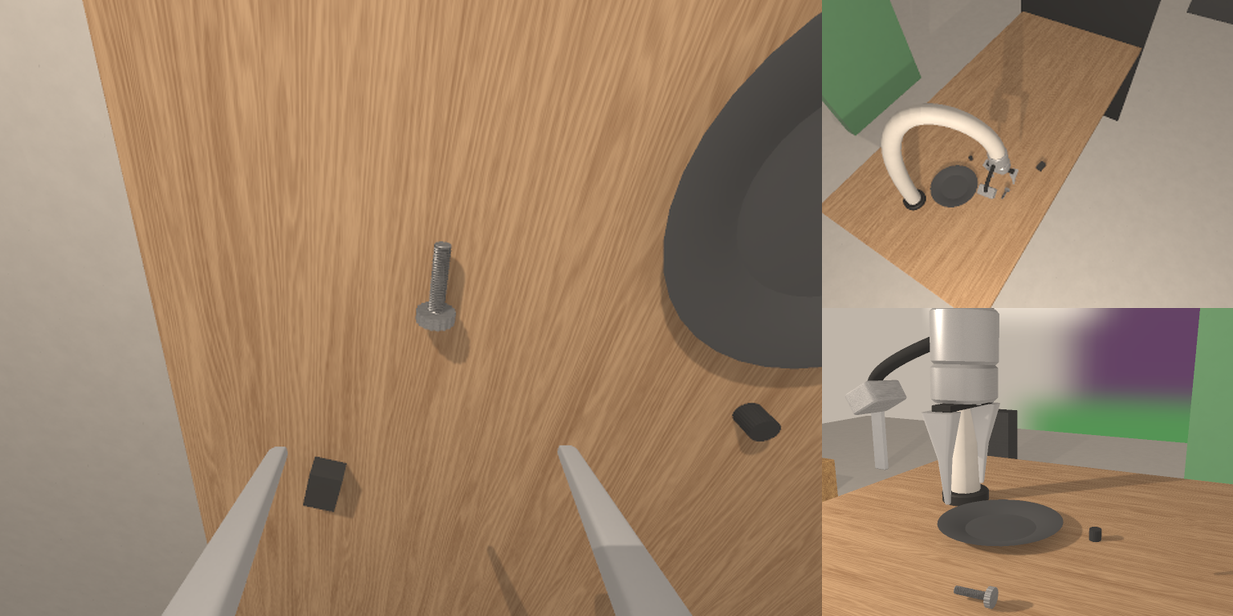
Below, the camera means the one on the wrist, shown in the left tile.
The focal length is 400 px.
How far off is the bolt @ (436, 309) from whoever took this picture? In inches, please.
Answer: 9.2
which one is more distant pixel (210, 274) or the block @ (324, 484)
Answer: block @ (324, 484)
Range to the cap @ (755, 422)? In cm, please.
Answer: 26.5
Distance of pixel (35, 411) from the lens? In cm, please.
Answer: 125.4
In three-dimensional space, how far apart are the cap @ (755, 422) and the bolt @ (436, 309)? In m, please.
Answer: 0.231
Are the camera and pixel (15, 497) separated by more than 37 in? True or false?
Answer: true
